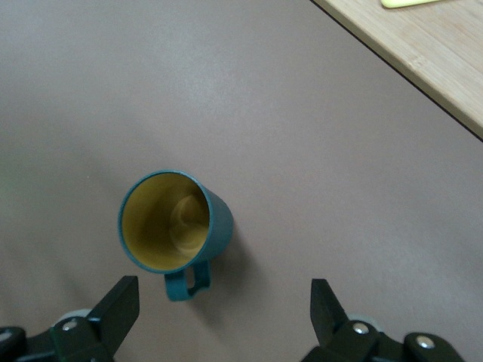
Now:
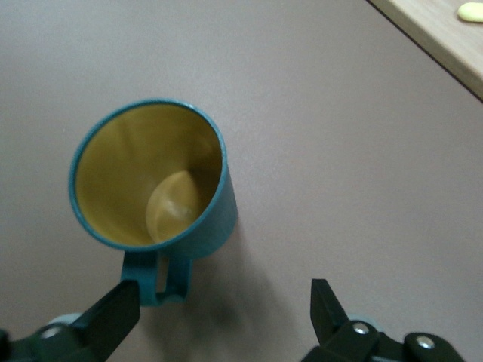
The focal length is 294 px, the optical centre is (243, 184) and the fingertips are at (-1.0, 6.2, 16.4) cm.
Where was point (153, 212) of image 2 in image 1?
[172, 229]
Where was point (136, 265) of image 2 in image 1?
[172, 279]
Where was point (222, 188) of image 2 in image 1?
[213, 217]
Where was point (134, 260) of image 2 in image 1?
[171, 276]
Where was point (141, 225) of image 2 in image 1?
[166, 242]
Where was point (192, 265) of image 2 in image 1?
[209, 263]
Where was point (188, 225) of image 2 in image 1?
[200, 243]
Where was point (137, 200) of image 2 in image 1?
[162, 226]
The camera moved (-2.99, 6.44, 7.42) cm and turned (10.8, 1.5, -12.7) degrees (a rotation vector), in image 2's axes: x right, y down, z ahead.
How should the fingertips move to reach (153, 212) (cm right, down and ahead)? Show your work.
Match in image 1: (172, 229)
Lens distortion: small
Without the rotation = (172, 229) rotated by (-10.8, -1.5, 12.7) degrees = (146, 269)
Parallax in y = 269 - 212 = 57 px
Pixels from centre = 269 - 184 = 85 px
Depth = (focal length * move down - pixels from centre * move ahead) / parallax = (294 * 6.44 - 85 * 7.42) / 57 = (1893.36 - 630.7) / 57 = 1262.66 / 57 = 22.2 cm
Right of the camera = (x - centre x) * depth / focal length = (153 - 243) * 22.2 / 294 = -6.8 cm
Down from the camera = (y - centre y) * depth / focal length = (212 - 184) * 22.2 / 294 = 2.1 cm
Offset = (right, down, depth) - fingertips = (-6.8, 2.1, 22.2) - (-1.0, 6.2, 16.4) = (-5.8, -4.1, 5.8) cm
Is that point where the fingertips would close? no
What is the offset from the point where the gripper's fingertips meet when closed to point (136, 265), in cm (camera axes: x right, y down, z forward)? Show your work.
Match in image 1: (172, 279)
Lens distortion: small
Without the rotation = (172, 279) rotated by (-10.8, -1.5, 12.7) degrees = (131, 324)
Parallax in y = 324 - 265 = 59 px
Pixels from centre = 324 - 184 = 140 px
Depth = (focal length * move down - pixels from centre * move ahead) / parallax = (294 * 6.44 - 140 * 7.42) / 59 = (1893.36 - 1038.8) / 59 = 854.56 / 59 = 14.5 cm
Right of the camera = (x - centre x) * depth / focal length = (136 - 243) * 14.5 / 294 = -5.3 cm
Down from the camera = (y - centre y) * depth / focal length = (265 - 184) * 14.5 / 294 = 4.0 cm
Offset = (right, down, depth) - fingertips = (-5.3, 4.0, 14.5) - (-1.0, 6.2, 16.4) = (-4.3, -2.2, -1.9) cm
Is that point where the fingertips would close? no
